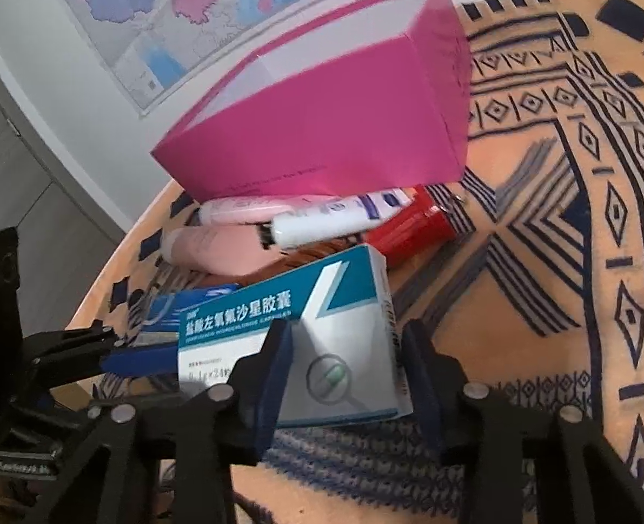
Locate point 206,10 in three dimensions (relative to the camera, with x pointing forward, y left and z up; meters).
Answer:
(0.422, 0.207, 0.421)

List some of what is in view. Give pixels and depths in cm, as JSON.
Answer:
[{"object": "blanket", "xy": [547, 252], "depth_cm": 13.8}]

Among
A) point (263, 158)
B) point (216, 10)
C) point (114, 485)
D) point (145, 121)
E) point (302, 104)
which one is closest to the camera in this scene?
point (114, 485)

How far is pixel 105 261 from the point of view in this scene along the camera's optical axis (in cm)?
127.0

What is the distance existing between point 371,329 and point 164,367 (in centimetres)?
13.1

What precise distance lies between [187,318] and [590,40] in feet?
1.458

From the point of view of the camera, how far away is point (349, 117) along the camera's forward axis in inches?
7.58

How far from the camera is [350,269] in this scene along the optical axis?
117mm

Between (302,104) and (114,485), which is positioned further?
(302,104)

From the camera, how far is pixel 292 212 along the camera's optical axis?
8.31 inches

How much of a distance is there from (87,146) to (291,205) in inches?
48.07

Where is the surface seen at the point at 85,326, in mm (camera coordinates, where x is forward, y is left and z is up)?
(388, 345, -97)

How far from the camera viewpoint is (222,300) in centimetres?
15.1

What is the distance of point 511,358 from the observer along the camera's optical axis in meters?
0.118

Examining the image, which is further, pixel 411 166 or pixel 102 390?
pixel 102 390

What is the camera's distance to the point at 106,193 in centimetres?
124.4

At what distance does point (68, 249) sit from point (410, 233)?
1.485 m

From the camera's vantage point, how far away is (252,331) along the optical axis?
0.135 metres
